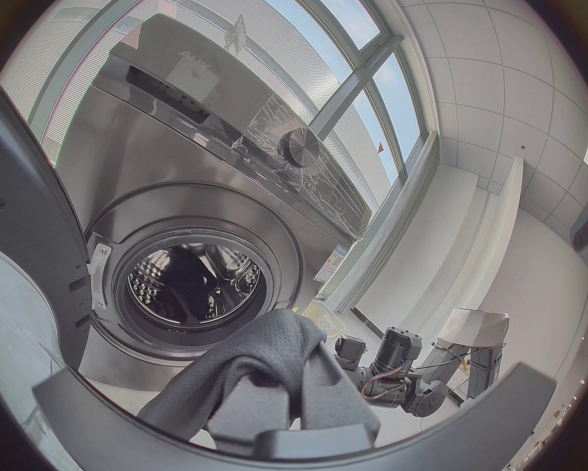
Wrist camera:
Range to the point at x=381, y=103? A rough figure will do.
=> Roughly 115 cm
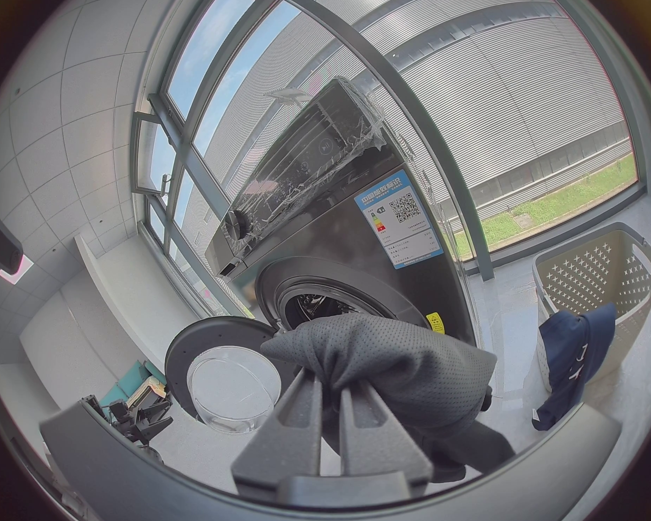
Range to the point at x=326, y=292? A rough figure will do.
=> Roughly 33 cm
